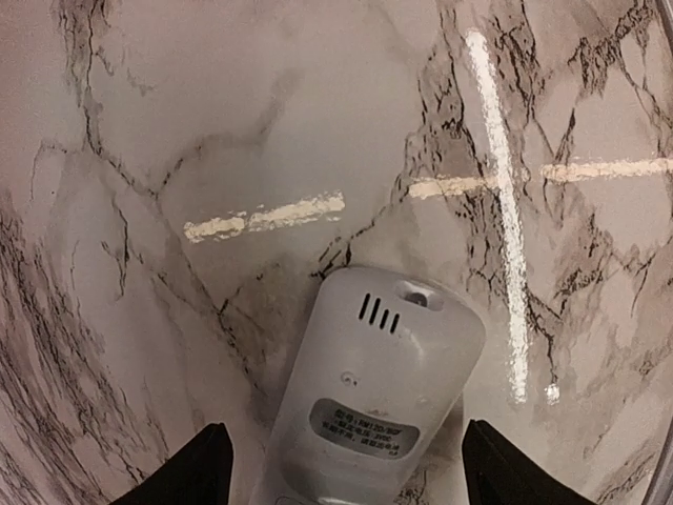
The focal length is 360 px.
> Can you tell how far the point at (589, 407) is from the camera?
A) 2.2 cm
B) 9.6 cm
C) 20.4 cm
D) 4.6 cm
B
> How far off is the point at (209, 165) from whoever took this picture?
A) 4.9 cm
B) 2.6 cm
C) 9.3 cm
C
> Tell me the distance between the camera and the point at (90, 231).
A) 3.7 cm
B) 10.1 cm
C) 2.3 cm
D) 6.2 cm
B
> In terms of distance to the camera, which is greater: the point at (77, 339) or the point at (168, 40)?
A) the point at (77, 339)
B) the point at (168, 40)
A
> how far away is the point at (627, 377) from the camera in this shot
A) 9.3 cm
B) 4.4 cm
A
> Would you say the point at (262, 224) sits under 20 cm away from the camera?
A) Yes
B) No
A
